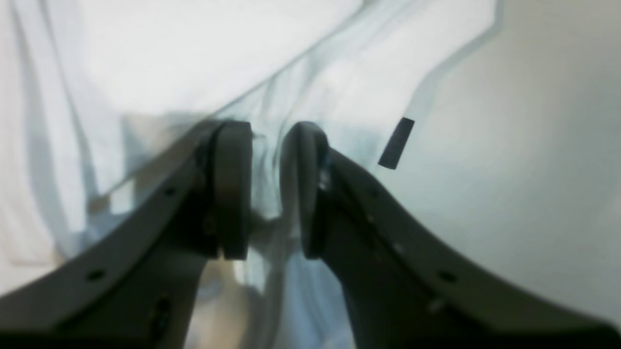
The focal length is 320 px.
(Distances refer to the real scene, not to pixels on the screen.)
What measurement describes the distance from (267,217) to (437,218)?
0.086 meters

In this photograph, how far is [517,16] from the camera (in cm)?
14.4

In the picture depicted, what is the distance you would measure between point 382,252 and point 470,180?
11.3cm

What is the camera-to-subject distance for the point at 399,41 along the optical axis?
122mm

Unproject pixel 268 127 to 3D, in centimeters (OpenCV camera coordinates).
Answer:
(-1.5, -1.7, 11.5)

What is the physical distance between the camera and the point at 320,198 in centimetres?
9.1

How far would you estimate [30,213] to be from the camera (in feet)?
0.342

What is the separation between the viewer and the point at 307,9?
109mm

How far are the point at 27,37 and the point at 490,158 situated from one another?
19.1 cm

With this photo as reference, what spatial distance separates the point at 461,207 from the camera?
16.2cm

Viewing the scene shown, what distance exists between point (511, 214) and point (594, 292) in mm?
78

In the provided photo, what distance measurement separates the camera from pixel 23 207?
0.104 metres

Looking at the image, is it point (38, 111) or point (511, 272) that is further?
point (511, 272)

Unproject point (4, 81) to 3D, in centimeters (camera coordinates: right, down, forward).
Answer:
(-9.8, -3.0, 9.5)

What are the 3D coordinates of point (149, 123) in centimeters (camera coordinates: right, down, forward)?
(-5.6, -1.8, 10.8)

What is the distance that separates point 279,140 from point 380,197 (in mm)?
50

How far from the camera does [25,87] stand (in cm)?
9.7

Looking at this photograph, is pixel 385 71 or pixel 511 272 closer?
pixel 385 71

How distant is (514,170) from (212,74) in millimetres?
147

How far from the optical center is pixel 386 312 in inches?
2.61

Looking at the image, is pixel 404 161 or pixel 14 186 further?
pixel 404 161
